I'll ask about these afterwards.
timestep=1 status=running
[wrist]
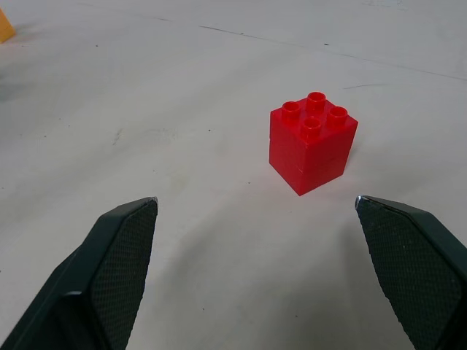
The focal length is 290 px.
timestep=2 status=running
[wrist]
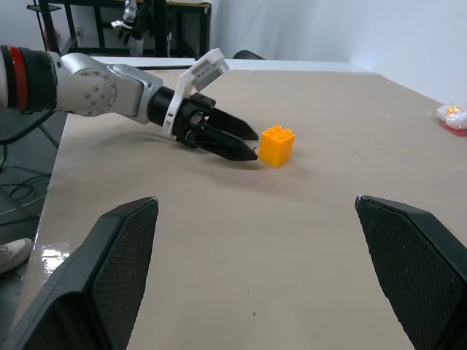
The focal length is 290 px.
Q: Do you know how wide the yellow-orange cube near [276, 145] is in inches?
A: 1.8 inches
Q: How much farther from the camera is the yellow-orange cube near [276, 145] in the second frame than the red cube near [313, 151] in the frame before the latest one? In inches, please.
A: 8.6 inches
